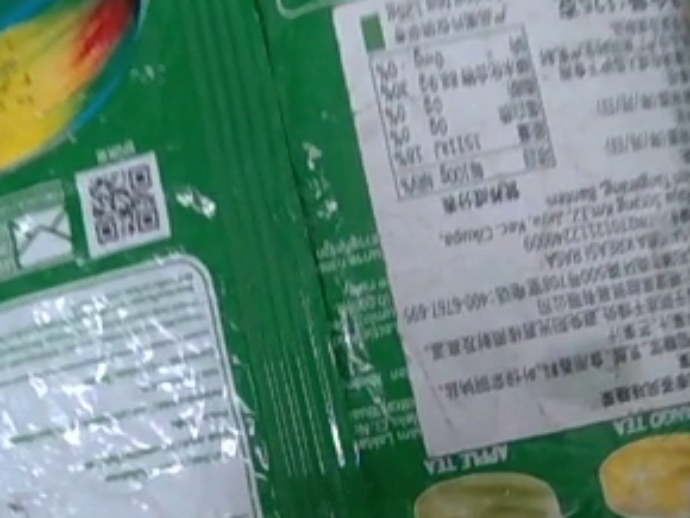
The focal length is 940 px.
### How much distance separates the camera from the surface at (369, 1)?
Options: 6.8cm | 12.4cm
12.4cm

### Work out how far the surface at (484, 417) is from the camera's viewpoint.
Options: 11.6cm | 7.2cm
11.6cm

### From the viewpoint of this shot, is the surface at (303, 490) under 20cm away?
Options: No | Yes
Yes

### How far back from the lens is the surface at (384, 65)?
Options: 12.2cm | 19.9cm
12.2cm

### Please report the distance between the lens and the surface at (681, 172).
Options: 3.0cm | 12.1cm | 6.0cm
12.1cm

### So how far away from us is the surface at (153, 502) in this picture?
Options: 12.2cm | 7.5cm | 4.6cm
12.2cm

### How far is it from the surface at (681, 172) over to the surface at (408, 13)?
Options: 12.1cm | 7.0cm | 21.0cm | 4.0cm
4.0cm

